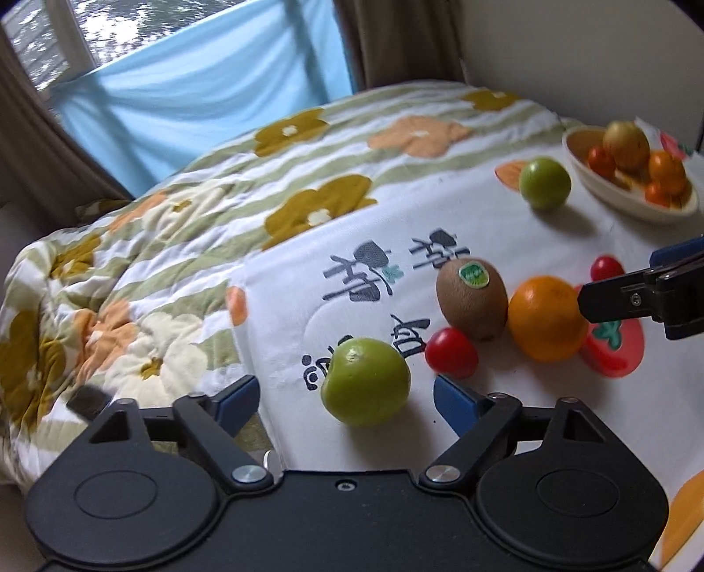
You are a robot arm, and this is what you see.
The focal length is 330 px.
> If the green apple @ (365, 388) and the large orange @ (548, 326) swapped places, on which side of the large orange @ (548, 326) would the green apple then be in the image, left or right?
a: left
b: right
b: right
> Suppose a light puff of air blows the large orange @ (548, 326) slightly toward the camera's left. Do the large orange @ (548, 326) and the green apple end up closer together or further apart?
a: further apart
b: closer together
b: closer together
